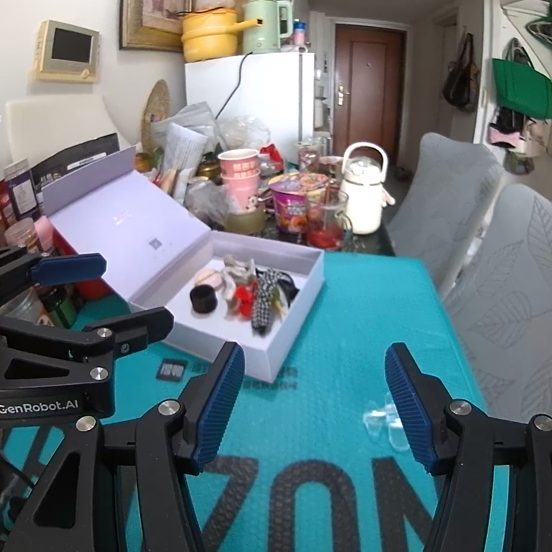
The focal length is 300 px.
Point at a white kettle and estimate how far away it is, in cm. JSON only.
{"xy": [363, 178], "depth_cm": 58.7}
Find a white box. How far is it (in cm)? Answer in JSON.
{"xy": [105, 209], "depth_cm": 42.0}
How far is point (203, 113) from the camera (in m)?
0.644
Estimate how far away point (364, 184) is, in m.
0.594
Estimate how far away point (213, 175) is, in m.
0.704
